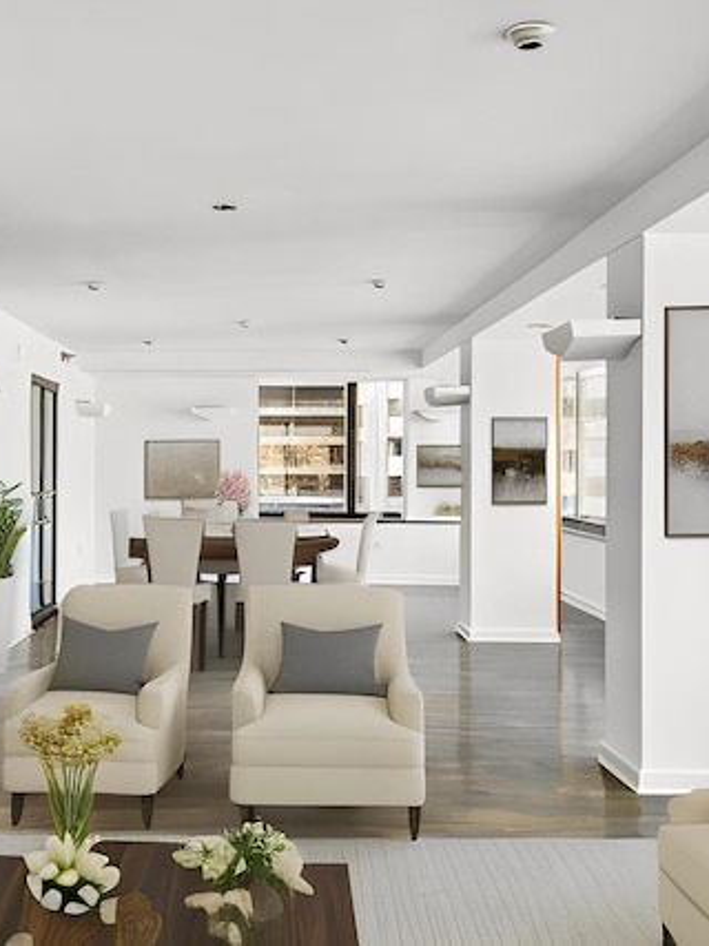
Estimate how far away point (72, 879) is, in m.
2.447
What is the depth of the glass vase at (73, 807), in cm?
274.7
